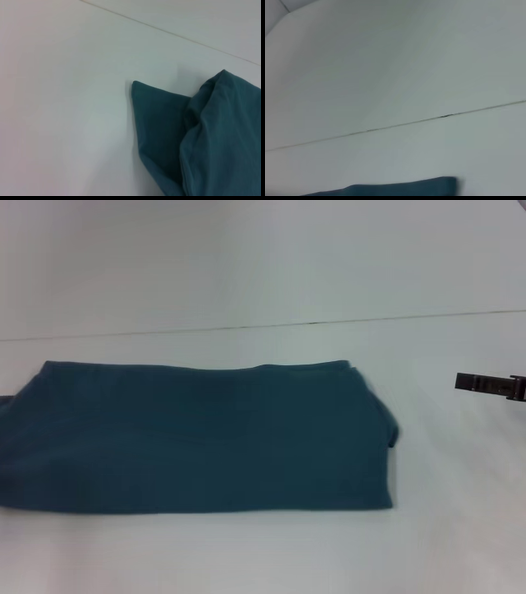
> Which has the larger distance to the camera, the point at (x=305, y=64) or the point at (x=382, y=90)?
the point at (x=305, y=64)
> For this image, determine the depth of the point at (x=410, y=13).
roughly 73.9 cm
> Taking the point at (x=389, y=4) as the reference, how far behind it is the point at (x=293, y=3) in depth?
roughly 38.0 cm
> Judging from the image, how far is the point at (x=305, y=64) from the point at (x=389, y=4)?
roughly 21.0 cm
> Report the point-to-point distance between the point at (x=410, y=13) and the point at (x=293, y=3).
roughly 58.8 cm
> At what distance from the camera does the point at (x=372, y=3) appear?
roughly 89.8 cm
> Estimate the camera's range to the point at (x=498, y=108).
roughly 42.2 cm
